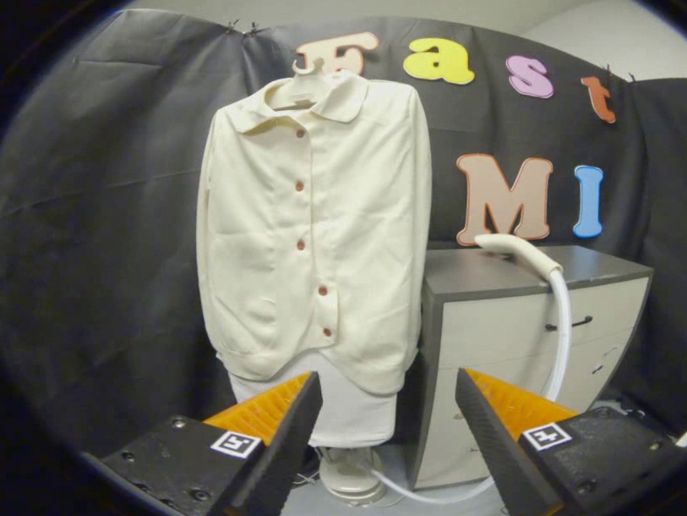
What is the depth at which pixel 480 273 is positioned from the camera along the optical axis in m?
0.441

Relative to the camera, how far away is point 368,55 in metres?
0.656

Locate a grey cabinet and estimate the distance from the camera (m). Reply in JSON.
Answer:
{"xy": [520, 343], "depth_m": 0.384}

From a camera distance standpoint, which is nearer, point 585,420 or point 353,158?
point 585,420

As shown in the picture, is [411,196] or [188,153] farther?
[188,153]

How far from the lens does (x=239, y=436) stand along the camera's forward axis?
7.3 cm

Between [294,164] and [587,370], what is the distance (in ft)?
2.574

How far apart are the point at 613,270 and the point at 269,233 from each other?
68.0cm

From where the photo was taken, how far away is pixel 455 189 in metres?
0.735

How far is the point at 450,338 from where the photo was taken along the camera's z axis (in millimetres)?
388

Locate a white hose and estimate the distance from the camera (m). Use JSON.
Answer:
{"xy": [563, 326], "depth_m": 0.293}

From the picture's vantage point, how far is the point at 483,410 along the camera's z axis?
0.298ft

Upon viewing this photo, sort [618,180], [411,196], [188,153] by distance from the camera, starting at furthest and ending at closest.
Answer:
1. [618,180]
2. [188,153]
3. [411,196]

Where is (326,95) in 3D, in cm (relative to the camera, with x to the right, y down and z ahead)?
(-4.1, -30.3, 38.0)

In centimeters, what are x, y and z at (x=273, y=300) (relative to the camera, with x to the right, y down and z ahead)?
(-11.8, 8.0, 44.6)

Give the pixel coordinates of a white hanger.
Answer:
(307, 81)

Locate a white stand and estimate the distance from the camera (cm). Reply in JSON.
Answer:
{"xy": [351, 427], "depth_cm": 42.4}

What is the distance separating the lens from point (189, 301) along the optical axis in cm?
58.7

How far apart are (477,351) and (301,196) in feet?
1.319

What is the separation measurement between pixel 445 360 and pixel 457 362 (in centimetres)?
2.3

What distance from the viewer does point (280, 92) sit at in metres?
0.419

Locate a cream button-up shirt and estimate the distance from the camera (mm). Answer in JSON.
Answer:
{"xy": [313, 233], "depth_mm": 423}
